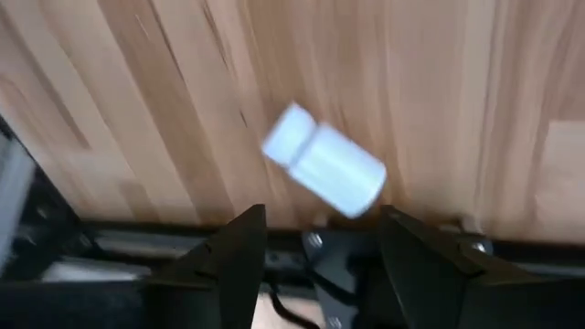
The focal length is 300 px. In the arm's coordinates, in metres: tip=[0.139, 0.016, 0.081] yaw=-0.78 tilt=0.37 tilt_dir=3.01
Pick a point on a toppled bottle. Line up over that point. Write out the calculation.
Toppled bottle: at (325, 172)
Going straight down, the gripper lands at: (362, 111)
Error right in the image: about -0.013 m
Error up in the image: about -0.021 m
Image right, in the arm's axes = (cos(yaw), sin(yaw)) = (cos(-0.78), sin(-0.78)) = (0.711, -0.703)
Image up, in the arm's axes = (-sin(yaw), cos(yaw)) = (0.703, 0.711)
Move = error right * image right + error up * image up = -0.013 * (0.711, -0.703) + (-0.021) * (0.703, 0.711) = (-0.024, -0.006) m
Goal = tip + move = (0.139, 0.016) + (-0.024, -0.006) = (0.115, 0.010) m
Distance to move = sqrt((-0.024)^2 + (-0.006)^2) = 0.025 m
Already lined up (within 0.02 m)? 0.025 >= 0.02, so no
